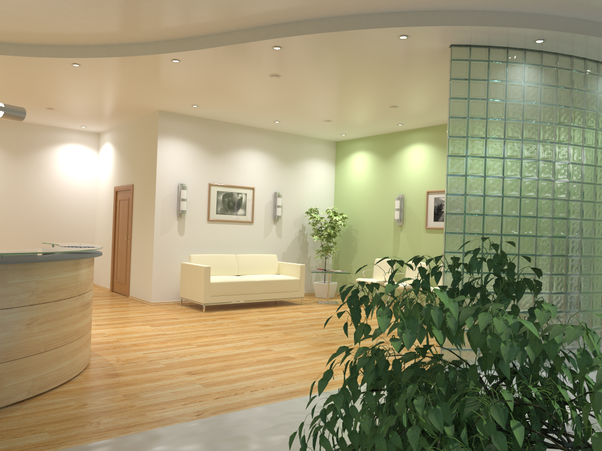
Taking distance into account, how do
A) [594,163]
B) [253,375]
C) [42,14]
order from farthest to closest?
[594,163], [42,14], [253,375]

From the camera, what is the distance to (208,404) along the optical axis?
13.3 feet

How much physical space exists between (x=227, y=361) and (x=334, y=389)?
1.32 metres

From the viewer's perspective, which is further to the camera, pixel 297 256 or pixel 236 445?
pixel 297 256

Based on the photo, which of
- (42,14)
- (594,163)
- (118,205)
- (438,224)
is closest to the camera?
(42,14)

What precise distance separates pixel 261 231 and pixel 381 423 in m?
9.78

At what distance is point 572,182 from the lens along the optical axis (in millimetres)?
5606

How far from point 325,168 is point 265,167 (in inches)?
62.0

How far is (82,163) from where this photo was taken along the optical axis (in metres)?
11.2

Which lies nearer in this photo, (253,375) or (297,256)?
(253,375)

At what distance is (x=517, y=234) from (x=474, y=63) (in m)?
1.83

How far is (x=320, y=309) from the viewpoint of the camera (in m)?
9.15

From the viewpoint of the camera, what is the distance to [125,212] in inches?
396

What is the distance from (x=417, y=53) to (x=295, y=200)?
5483 millimetres

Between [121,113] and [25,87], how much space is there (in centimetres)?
180

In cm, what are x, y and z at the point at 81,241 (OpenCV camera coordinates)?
(-473, 35, 1124)

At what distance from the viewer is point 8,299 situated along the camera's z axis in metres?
3.79

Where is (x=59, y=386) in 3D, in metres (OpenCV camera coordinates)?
(-2.02, 1.34, 4.35)

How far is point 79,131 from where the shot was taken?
11.2 meters

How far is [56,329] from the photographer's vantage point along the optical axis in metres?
4.25

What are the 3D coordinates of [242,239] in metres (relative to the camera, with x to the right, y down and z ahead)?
(-1.12, 0.27, 10.02)

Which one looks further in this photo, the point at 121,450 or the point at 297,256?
the point at 297,256

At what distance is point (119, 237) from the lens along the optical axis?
405 inches
